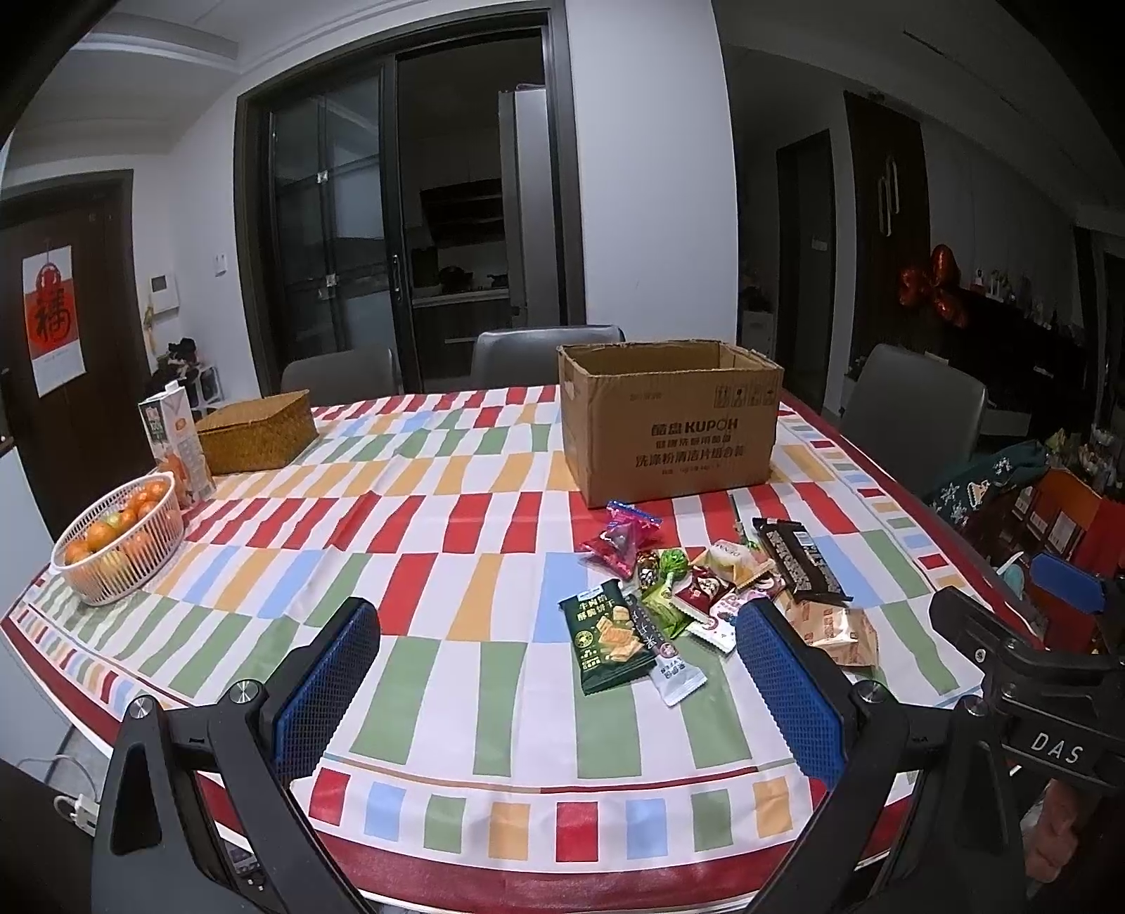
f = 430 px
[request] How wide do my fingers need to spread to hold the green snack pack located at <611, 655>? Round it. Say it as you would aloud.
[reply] five centimetres
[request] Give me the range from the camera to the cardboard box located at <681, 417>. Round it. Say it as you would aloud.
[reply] forty-three centimetres
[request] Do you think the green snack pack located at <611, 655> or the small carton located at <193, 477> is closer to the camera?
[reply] the green snack pack
